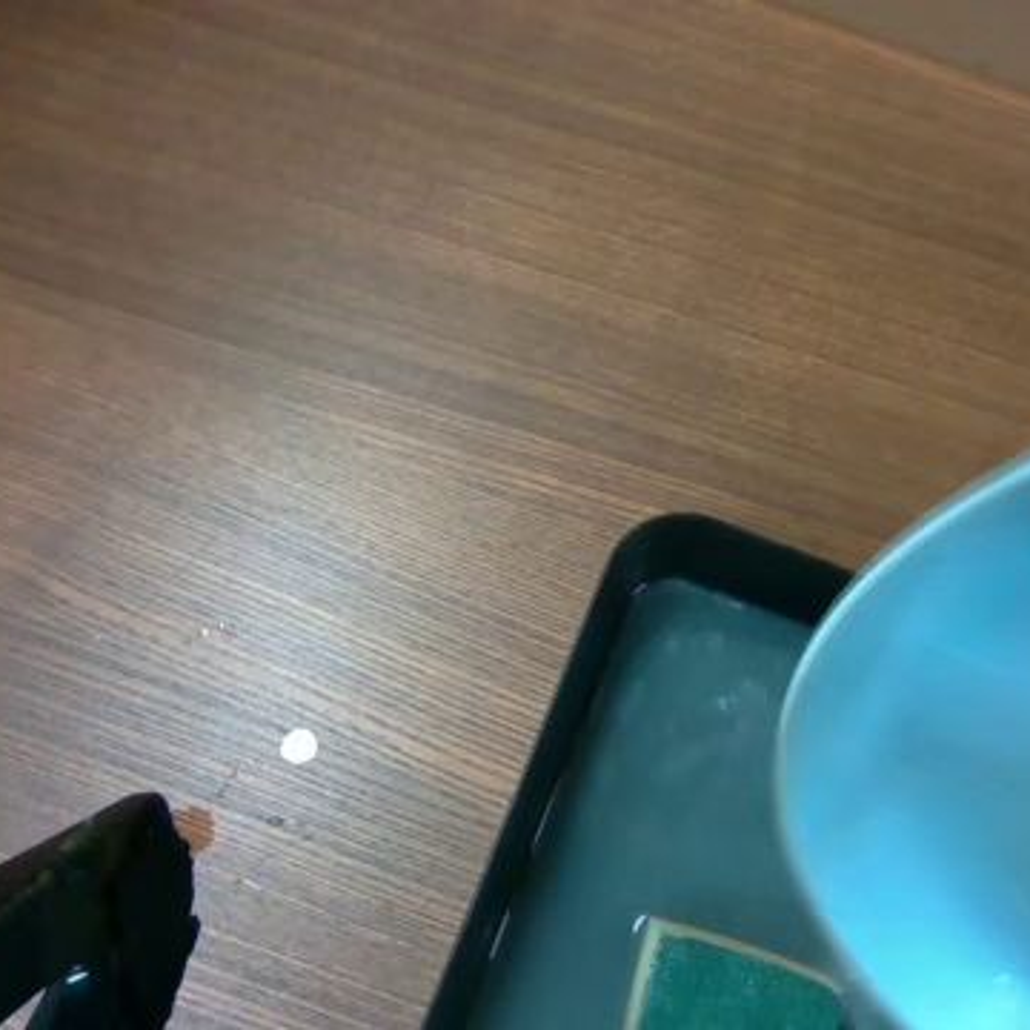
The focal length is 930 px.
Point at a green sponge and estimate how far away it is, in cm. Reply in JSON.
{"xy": [716, 985], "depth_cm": 27.2}
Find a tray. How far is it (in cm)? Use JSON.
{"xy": [639, 828], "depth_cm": 29.1}
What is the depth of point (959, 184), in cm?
40.3
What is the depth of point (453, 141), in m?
0.391
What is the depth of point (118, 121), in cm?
38.1
